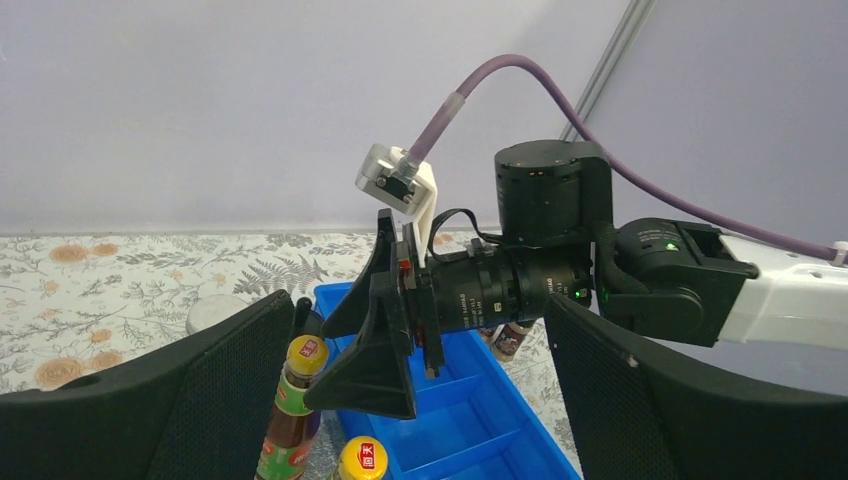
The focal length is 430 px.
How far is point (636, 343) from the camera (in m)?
0.098
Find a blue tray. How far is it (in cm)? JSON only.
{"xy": [513, 447], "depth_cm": 52.6}
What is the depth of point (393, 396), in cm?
28.3
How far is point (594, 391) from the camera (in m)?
0.106
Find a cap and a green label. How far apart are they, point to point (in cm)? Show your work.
Cap: pixel (307, 355), depth ≈ 34.6 cm
Green label: pixel (290, 394), depth ≈ 36.0 cm
Difference across the image ≈ 4.1 cm
Depth difference = 36.0 - 34.6 = 1.4 cm
Distance = sqrt(difference across the image^2 + depth difference^2) = sqrt(4.1^2 + 1.4^2) = 4.3 cm
